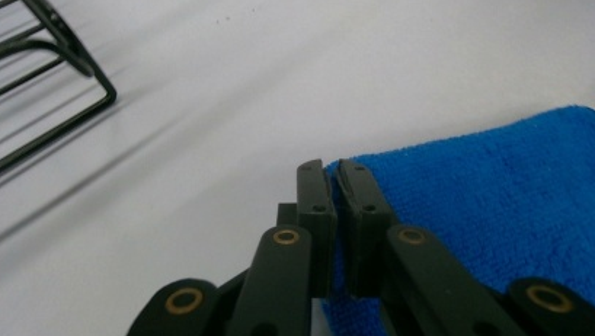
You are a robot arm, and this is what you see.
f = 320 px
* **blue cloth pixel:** x=485, y=205
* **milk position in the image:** not in view
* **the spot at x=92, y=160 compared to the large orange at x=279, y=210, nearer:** can't see any large orange
